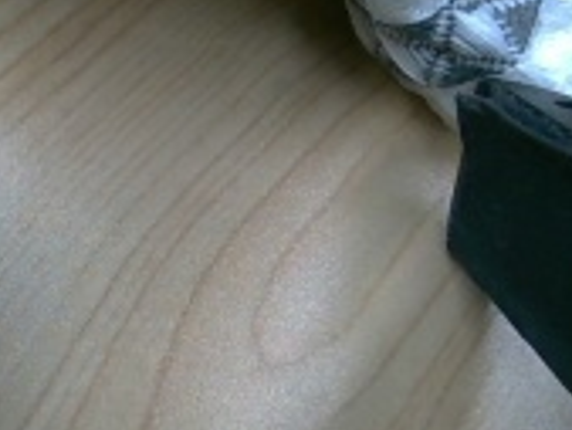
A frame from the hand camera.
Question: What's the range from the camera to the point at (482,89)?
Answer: 3.7 inches

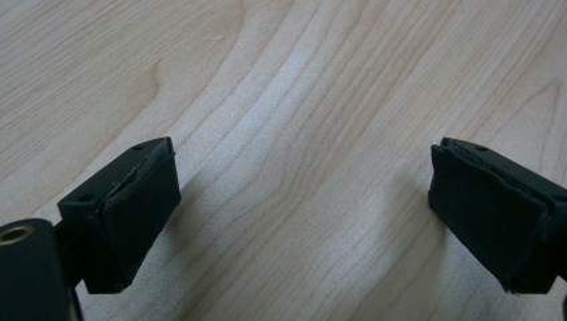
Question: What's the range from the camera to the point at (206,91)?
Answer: 4.6 inches

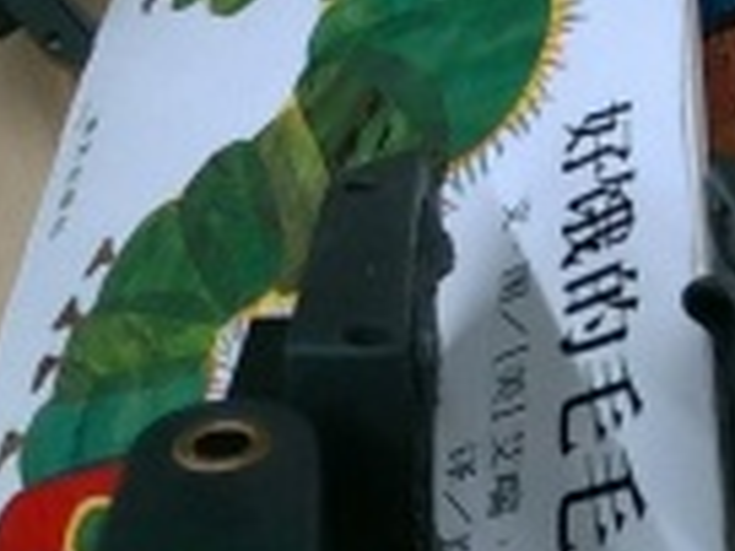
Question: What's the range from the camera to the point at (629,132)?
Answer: 4.3 inches

